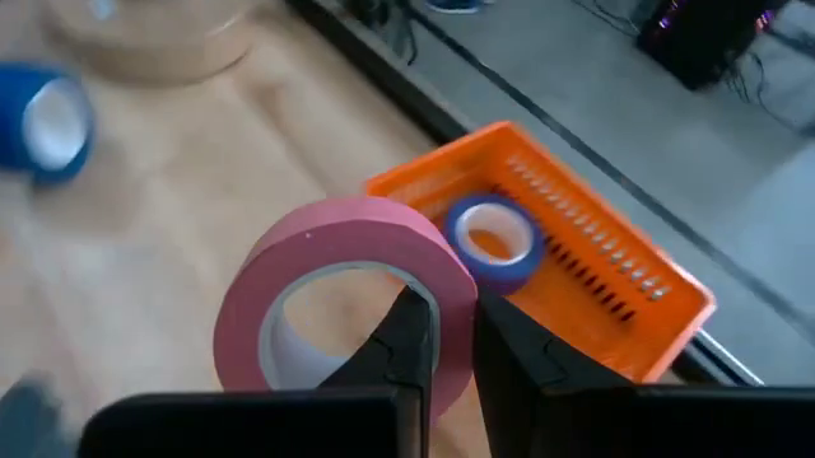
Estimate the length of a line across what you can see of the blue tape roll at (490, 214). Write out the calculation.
True size ≈ 6.2 cm
Edges: (465, 199), (527, 279)
Size in the image = sqrt((527 - 465)^2 + (279 - 199)^2) = 101 px
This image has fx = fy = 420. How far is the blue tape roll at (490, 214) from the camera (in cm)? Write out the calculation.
Distance = focal length * true size / size in the image = 420 * 6.2 / 101 = 25.8 cm
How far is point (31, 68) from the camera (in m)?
0.217
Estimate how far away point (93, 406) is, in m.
0.181
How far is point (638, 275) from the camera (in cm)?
22.5
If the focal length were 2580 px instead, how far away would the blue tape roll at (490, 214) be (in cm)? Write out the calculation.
Distance = focal length * true size / size in the image = 2580 * 6.2 / 101 = 158.4 cm
